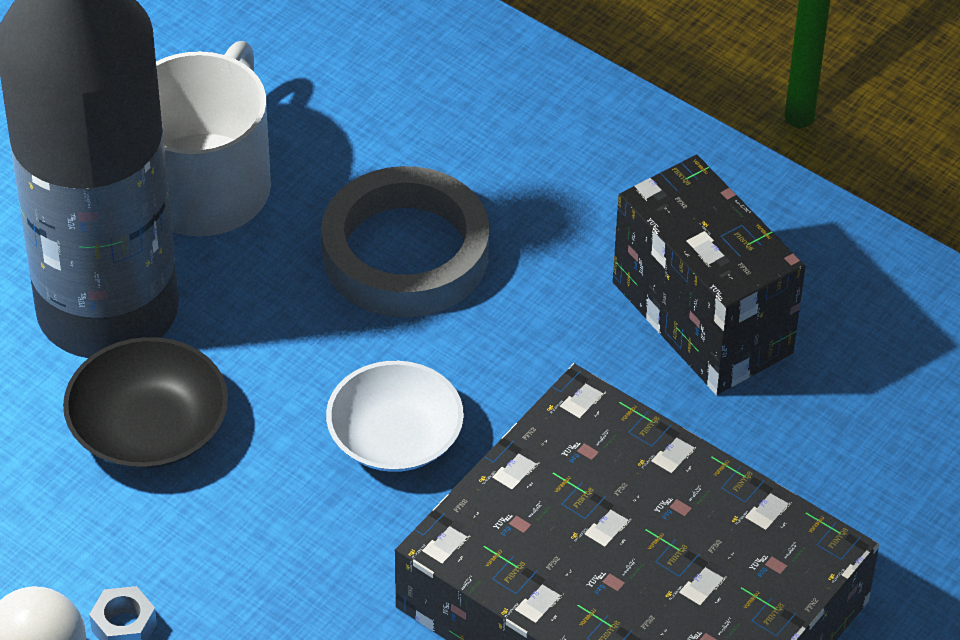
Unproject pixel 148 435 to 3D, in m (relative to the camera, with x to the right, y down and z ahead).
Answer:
(-0.197, 0.069, 1.892)

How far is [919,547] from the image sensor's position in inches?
72.87

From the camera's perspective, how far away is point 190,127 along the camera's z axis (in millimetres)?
2041

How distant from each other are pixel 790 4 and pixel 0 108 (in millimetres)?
1160

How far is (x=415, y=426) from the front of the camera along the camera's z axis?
1898 millimetres

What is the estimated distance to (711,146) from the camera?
2051mm

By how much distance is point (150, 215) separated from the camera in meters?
1.86

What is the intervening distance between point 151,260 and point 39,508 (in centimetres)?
16.0

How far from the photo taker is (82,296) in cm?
188.8

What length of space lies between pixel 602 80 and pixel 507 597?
46.0 centimetres

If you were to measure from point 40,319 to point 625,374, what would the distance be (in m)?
0.36

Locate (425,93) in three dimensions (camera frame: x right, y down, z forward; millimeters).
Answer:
(-36, -148, 2078)

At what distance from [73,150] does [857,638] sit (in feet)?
1.71

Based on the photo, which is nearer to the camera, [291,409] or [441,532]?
[441,532]

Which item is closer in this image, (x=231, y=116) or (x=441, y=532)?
(x=441, y=532)

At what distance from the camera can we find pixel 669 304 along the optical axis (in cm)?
192.0

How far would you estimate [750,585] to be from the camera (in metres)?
1.76

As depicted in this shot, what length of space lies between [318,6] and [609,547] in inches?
20.43

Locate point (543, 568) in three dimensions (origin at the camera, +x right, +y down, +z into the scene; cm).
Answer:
(3.5, 13.8, 176.7)

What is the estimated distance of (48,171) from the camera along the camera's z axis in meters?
1.81
